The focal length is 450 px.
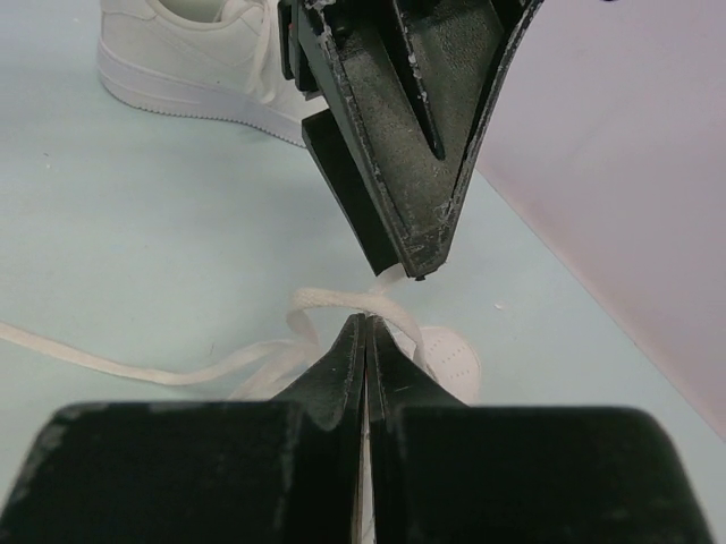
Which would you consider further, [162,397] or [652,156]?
[652,156]

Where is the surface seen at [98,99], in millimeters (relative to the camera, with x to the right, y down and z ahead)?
(-228, -149, 371)

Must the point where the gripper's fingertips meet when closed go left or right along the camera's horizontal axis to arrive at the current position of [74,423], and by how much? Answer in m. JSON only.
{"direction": "left", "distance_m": 0.022}

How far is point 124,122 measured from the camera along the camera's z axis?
368 millimetres

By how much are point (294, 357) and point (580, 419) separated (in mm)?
282

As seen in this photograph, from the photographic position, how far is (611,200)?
0.518 m

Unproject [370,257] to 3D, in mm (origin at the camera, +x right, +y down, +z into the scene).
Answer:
(1, -7, 189)

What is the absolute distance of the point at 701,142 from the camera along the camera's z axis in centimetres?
44.5

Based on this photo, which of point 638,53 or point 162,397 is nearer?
point 162,397

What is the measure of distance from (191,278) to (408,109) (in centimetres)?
22.8

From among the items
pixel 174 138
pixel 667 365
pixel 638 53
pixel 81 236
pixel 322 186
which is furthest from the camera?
pixel 667 365

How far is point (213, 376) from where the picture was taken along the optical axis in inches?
10.71

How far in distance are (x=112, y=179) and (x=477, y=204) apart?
0.393 metres

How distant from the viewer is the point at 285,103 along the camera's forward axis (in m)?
0.414

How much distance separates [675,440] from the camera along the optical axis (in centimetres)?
44.5

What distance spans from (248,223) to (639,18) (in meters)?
0.451

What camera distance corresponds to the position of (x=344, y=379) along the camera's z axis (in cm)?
9.2

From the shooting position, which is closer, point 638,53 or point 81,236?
point 81,236

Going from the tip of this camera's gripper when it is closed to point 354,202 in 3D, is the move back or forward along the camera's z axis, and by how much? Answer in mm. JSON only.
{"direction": "forward", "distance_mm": 37}

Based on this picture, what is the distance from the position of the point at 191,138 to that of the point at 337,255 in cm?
16.8

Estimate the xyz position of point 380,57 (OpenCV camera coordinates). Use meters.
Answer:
(0.004, -0.064, 0.129)

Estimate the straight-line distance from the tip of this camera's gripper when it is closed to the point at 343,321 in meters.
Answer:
0.197

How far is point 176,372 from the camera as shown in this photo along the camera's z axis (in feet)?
0.867

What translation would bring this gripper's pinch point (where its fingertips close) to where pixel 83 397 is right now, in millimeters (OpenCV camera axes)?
(-150, 48, 84)

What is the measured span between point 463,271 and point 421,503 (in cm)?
43.5

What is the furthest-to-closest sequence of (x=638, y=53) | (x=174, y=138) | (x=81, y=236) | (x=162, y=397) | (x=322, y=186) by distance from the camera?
(x=638, y=53), (x=322, y=186), (x=174, y=138), (x=81, y=236), (x=162, y=397)

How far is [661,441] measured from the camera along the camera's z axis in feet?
0.109
